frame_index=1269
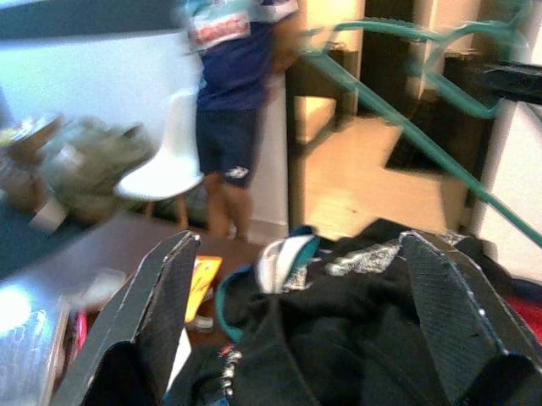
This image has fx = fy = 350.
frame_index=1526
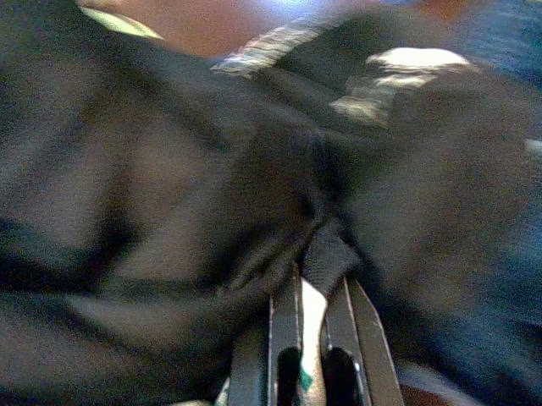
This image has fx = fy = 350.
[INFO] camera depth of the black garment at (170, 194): 8.1 cm
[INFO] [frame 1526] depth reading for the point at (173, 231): 7.7 cm
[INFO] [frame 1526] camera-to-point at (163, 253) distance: 7.6 cm
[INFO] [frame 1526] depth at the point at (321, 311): 7.4 cm
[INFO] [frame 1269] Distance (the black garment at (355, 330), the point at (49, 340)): 30.8 cm
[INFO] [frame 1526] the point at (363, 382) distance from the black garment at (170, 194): 5.6 cm
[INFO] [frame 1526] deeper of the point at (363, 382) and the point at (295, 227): The point at (295, 227)
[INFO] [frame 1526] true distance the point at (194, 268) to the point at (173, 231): 1.0 cm
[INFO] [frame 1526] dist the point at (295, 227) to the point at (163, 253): 3.4 cm
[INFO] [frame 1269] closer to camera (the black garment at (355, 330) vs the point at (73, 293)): The black garment at (355, 330)
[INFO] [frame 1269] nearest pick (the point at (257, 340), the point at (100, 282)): The point at (257, 340)
